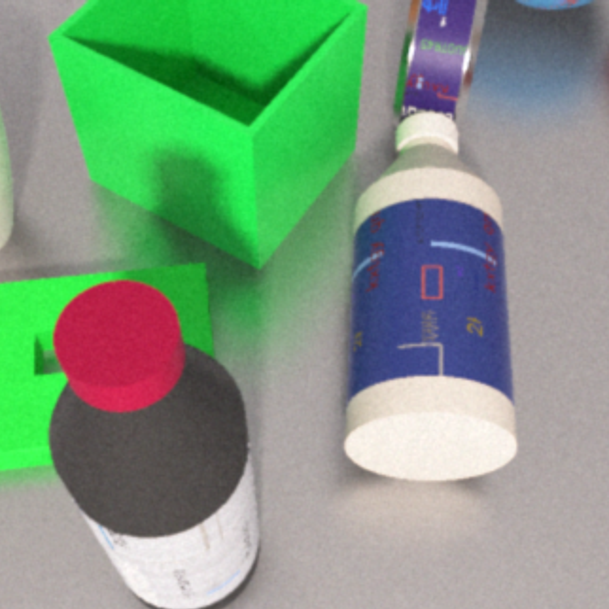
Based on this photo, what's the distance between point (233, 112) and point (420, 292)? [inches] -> 7.4 inches
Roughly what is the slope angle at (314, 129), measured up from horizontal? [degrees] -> 90°
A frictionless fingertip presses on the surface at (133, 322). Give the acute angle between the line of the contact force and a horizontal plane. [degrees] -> 90°
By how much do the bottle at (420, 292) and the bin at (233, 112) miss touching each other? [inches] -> 1.0 inches
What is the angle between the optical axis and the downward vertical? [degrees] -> 32°
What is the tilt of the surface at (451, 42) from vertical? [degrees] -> 48°
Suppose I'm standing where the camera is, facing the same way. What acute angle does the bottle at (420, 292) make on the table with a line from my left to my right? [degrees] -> 86°
